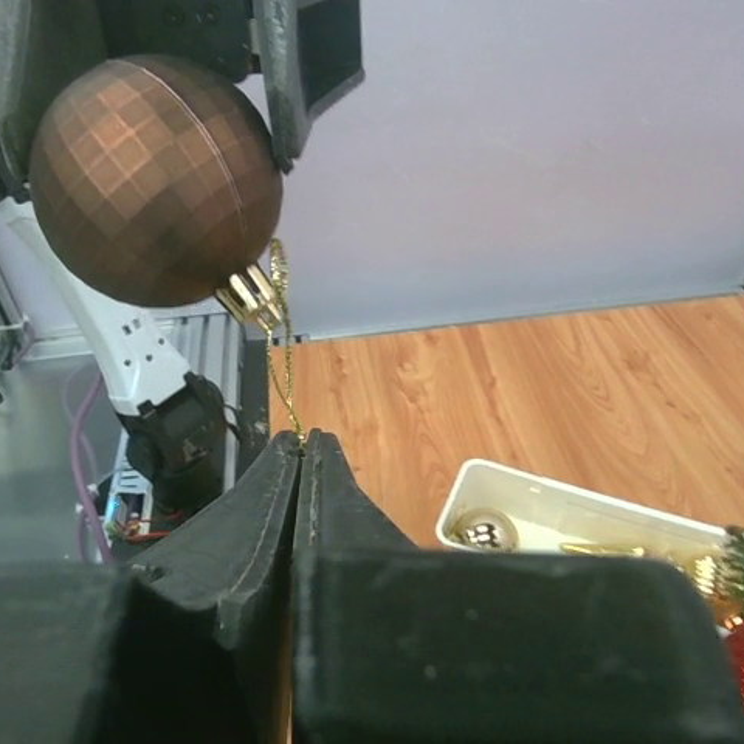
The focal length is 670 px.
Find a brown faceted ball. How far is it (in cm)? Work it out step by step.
Position in the image: (155, 177)
Opposite edges: (79, 80), (227, 277)
Span in the image = sqrt((227 - 79)^2 + (277 - 80)^2) = 246 px
True span: about 4.2 cm
Distance = focal length * true span / span in the image = 670 * 4.2 / 246 = 11.4 cm
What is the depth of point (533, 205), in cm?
83.5
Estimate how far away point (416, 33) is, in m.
0.70
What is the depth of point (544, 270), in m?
0.90
